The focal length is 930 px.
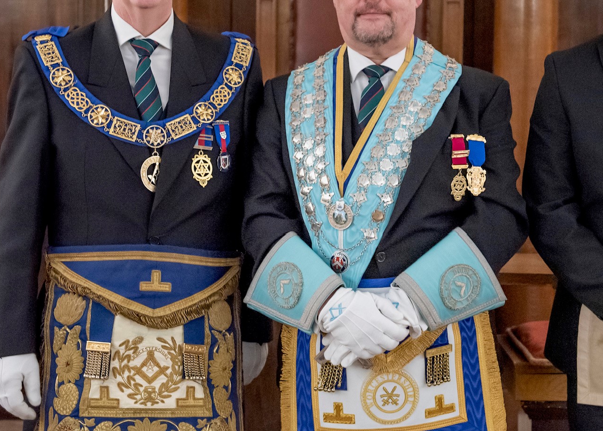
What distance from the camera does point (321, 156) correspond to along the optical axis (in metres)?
1.83

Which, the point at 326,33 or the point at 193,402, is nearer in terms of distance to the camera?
the point at 193,402

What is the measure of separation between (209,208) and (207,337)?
0.83 ft

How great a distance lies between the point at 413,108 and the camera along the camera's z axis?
1835mm

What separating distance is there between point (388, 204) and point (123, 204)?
1.70 feet

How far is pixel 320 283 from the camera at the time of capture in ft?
5.59

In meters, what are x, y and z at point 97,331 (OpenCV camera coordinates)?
(-0.39, 0.22, 1.81)

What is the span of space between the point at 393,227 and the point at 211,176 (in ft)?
1.25

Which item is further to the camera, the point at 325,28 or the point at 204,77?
the point at 325,28

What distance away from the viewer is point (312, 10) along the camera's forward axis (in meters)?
3.82

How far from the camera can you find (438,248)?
5.72 ft

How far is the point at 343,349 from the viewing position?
1701mm

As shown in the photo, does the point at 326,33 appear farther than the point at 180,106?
Yes

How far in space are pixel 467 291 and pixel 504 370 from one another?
1.07m

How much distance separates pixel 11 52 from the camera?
4024 millimetres

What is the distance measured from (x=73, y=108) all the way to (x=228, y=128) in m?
0.31

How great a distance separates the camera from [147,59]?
75.3 inches

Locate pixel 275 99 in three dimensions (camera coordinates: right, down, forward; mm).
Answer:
(-55, -243, 1944)

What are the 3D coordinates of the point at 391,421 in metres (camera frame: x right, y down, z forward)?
(0.17, 0.39, 1.77)

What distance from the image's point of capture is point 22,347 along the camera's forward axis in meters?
1.83

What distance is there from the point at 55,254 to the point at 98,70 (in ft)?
1.24
